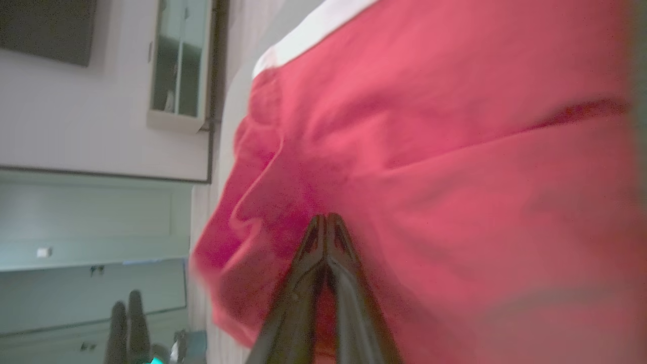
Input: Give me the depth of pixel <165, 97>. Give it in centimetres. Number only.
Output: 170.5
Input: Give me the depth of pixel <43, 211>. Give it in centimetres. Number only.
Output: 189.1
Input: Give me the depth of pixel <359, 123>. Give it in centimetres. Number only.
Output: 11.2
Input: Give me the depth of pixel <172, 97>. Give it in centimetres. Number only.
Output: 172.0
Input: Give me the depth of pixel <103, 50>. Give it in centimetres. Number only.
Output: 158.9
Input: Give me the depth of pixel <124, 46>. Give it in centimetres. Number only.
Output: 164.3
